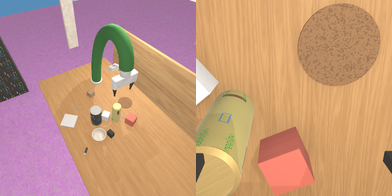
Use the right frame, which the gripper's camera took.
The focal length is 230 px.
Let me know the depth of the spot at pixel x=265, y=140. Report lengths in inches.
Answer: 12.3 inches
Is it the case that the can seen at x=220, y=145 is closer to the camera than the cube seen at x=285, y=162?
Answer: yes
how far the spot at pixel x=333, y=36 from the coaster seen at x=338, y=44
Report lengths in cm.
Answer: 1.1 centimetres
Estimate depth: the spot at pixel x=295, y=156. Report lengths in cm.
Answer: 27.1 centimetres
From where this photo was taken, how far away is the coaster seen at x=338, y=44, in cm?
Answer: 27.6 centimetres
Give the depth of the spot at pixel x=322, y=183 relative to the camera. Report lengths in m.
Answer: 0.355 metres
